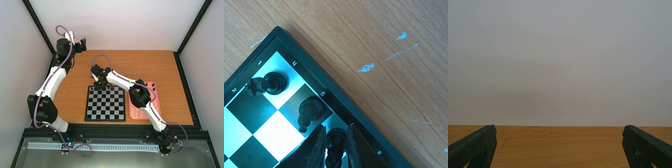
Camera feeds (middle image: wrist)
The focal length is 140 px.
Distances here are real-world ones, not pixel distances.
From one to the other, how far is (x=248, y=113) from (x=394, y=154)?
0.394ft

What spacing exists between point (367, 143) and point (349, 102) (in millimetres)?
40

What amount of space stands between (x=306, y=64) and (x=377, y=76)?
60mm

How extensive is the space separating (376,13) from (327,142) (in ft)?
0.353

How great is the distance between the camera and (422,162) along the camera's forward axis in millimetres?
121

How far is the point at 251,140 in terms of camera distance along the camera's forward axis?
112 mm

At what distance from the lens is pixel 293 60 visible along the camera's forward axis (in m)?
0.103

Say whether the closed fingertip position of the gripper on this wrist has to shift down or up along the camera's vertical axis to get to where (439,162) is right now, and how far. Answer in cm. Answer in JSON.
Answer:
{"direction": "down", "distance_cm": 3.5}

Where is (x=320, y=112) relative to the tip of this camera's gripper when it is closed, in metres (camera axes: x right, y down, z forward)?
(-0.013, -0.013, 0.005)

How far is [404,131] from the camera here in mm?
119

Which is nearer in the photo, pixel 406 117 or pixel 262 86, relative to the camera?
pixel 262 86

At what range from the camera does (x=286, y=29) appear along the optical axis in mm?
117

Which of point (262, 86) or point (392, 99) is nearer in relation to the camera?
point (262, 86)

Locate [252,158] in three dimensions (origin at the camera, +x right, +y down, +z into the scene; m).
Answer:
(-0.070, 0.062, 0.113)

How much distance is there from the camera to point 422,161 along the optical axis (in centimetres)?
12.1

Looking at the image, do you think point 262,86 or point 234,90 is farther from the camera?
point 234,90

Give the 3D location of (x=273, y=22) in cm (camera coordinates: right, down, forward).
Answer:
(-5.5, -5.3, 11.8)

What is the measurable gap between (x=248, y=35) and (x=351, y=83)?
0.331 ft

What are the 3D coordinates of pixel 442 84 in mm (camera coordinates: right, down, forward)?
(89, 1, 113)

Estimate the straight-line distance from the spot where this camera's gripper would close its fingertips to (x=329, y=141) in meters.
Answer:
0.010

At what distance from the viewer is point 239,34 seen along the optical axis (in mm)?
121

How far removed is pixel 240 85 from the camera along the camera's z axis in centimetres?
10.8

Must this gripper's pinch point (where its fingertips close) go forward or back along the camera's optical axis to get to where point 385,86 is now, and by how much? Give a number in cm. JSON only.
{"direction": "forward", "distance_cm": 2.1}

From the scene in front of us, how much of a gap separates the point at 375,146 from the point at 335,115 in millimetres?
39

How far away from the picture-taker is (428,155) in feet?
0.393
